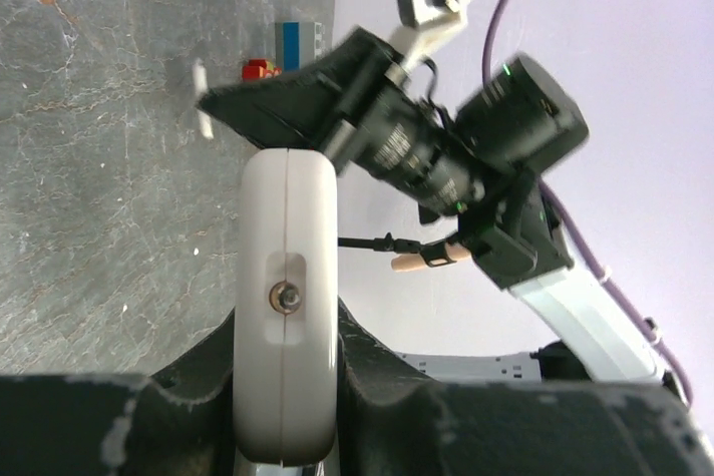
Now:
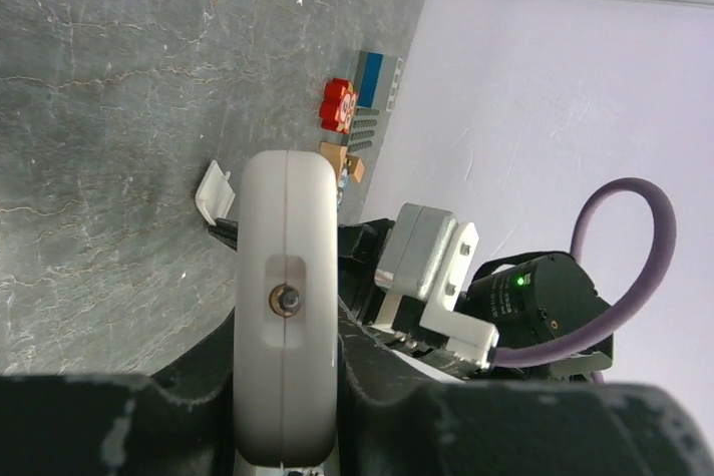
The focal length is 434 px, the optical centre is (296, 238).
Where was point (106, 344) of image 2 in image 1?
hidden
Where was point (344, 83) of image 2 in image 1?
[261, 64]
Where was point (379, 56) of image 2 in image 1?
[295, 25]
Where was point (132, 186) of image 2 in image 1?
[31, 241]
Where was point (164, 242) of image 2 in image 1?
[90, 283]
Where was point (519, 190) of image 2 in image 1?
hidden
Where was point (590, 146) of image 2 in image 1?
hidden
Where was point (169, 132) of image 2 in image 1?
[60, 173]
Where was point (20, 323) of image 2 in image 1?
out of view
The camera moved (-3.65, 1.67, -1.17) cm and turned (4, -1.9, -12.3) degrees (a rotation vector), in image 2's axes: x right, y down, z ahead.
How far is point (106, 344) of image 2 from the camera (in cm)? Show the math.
Match in image 1: hidden, so can't triangulate
Estimated depth ~ 24.7 cm
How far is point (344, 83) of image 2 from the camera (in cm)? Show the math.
Match in image 1: (261, 64)
Lens distortion: small
With the camera's turn undone = (261, 64) rotated by (-4, 1.9, 12.3) degrees = (310, 96)
Parallax in x = 310 - 344 = -34 px
Pixels from centre = 310 - 296 = 14 px
Depth = (focal length * move right - pixels from centre * move ahead) / parallax = (434 * (-3.65) - 14 * (-1.17)) / (-34) = (-1584.1 - (-16.38)) / (-34) = -1567.72 / (-34) = 46.1 cm
